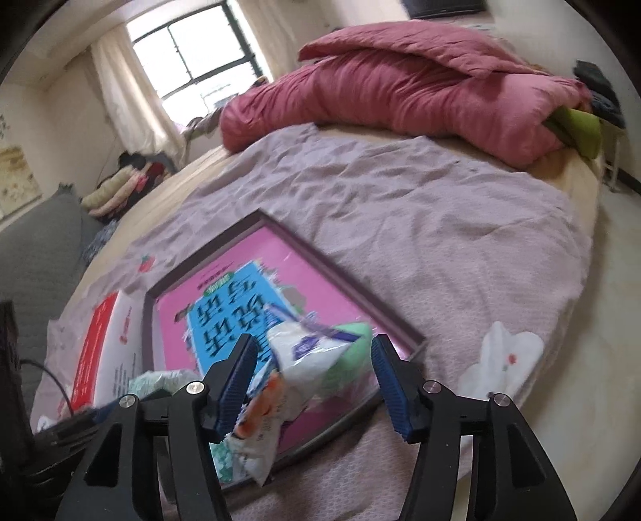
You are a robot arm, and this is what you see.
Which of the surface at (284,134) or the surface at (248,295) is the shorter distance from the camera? surface at (248,295)
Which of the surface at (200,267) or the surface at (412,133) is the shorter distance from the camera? surface at (200,267)
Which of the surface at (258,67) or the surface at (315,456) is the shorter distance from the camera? surface at (315,456)
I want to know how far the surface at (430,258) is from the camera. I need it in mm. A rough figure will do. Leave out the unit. 211
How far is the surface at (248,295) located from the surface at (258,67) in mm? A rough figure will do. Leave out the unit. 3909
